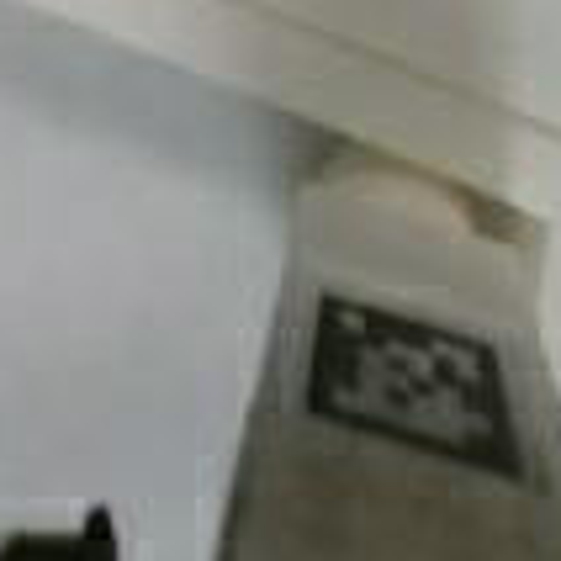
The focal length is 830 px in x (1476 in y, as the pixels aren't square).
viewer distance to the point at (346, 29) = 11 centimeters.
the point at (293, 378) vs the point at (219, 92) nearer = The point at (293, 378).
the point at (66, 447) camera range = 16 centimeters.
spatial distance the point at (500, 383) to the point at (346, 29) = 4 centimeters.
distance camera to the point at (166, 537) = 16 centimeters.
